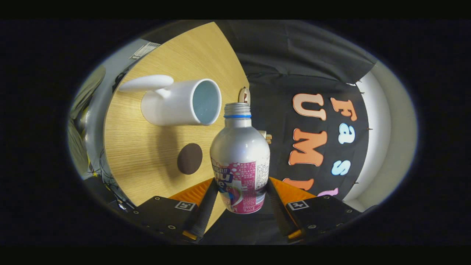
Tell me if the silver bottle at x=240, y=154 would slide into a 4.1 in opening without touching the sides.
Yes
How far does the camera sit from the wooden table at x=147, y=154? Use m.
That's 0.143 m.
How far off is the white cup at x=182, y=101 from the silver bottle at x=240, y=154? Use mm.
Approximately 96 mm.
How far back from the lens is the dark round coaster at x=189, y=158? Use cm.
It's about 26.8 cm away.
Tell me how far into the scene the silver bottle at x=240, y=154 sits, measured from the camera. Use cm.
Around 10.7 cm.
